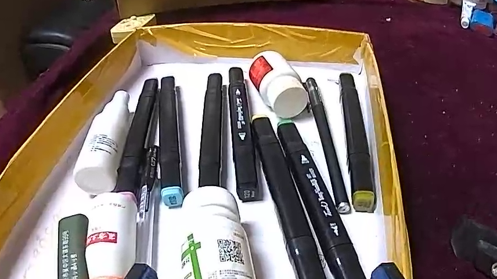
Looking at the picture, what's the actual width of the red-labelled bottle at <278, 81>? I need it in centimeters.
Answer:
Something like 3.2 centimeters.
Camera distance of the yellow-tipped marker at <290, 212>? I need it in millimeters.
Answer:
Close to 191 millimeters.
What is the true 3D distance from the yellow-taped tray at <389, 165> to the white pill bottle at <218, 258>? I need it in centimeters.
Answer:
~10.1 centimeters
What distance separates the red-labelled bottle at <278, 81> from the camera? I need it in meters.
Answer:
It's about 0.258 meters away.
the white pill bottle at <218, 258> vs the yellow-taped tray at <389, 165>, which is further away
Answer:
Farther: the yellow-taped tray
